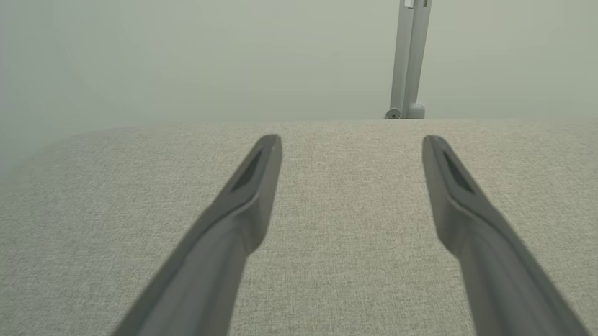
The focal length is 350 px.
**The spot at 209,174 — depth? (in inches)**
15.0 in.

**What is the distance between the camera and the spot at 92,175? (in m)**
0.405 m.

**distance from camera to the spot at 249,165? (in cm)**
9.4 cm.

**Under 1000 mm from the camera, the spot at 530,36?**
Yes.

